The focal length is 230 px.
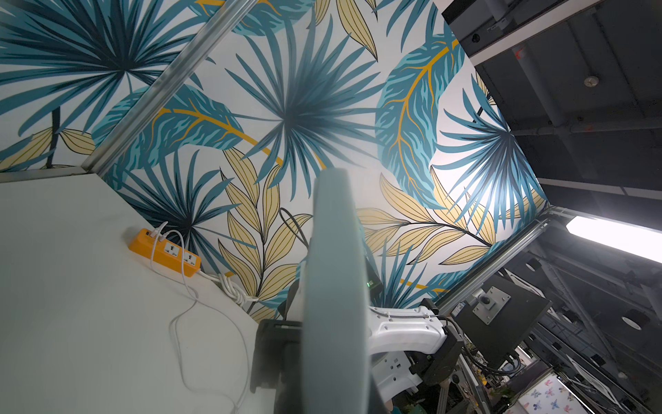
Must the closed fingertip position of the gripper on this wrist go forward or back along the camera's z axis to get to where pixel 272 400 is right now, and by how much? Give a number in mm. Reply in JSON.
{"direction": "back", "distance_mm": 35}

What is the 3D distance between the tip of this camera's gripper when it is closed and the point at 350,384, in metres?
0.037

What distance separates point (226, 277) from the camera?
0.697 metres

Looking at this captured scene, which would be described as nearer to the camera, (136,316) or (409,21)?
(136,316)

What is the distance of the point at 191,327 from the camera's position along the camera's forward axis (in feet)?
1.732

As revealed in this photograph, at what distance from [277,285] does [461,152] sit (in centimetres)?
69.7

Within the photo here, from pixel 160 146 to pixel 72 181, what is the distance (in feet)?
0.637

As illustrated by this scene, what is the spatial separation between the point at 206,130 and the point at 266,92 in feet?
0.636

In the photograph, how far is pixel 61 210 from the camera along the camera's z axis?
1.543ft

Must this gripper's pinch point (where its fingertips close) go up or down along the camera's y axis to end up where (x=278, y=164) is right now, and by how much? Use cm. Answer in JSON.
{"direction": "up", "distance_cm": 16.4}

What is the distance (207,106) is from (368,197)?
20.13 inches

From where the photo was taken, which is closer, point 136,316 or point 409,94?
point 136,316

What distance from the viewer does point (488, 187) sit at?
2.396ft

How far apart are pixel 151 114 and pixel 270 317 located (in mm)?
661

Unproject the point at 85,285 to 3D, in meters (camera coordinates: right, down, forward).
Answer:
(-0.443, 0.135, 0.418)

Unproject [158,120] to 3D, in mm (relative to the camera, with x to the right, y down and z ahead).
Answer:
(-468, -217, 629)

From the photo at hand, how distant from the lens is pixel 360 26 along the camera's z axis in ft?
2.005

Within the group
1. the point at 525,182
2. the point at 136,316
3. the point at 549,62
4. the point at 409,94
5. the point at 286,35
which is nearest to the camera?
the point at 136,316

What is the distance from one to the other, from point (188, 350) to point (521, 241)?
988mm

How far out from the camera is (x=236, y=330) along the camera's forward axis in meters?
0.628

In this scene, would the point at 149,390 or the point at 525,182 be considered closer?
the point at 149,390

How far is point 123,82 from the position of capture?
51.6 centimetres

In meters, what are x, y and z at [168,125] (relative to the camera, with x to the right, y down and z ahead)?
(-0.443, -0.206, 0.633)

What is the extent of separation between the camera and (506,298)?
74.4 centimetres

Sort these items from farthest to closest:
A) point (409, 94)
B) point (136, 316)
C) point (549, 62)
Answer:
1. point (549, 62)
2. point (409, 94)
3. point (136, 316)

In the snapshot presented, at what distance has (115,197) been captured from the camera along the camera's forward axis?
602 mm

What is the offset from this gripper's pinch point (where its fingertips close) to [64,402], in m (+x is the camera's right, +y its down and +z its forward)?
(-0.357, 0.196, 0.215)
